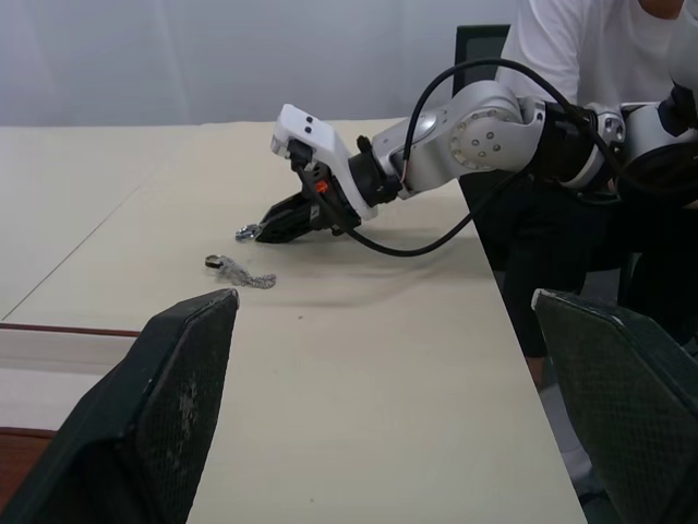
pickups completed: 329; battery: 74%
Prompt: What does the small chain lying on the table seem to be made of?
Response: It seems to be made of silvery metal.

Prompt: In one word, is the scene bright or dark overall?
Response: Bright

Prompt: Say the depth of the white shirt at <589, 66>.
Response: 78.4 centimeters.

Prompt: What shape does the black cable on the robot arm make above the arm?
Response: A curved arch

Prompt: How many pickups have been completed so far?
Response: So far, 329 pickups have been completed.

